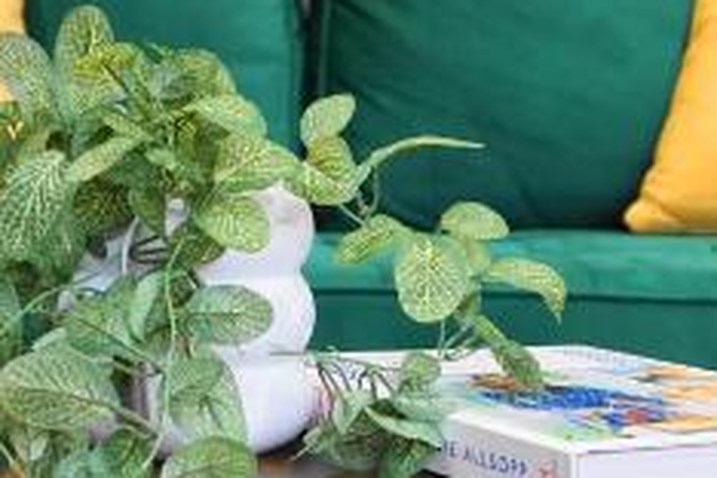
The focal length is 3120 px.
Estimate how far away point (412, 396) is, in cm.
155.2
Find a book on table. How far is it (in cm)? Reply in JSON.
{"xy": [663, 433], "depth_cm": 149.8}
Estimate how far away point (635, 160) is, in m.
2.83
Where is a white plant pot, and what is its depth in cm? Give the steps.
Position in the image: (286, 332)
Opposite edges: (179, 209), (301, 430)
Span in pixels = sqrt((301 - 179)**2 + (430 - 209)**2) = 252 px
Real span ~ 12.8 cm
Distance = focal length * real span / span in pixels = 3120 * 12.8 / 252 = 158.5 cm
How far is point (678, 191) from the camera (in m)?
2.75
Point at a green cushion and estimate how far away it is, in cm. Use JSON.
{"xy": [504, 29], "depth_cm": 282.2}
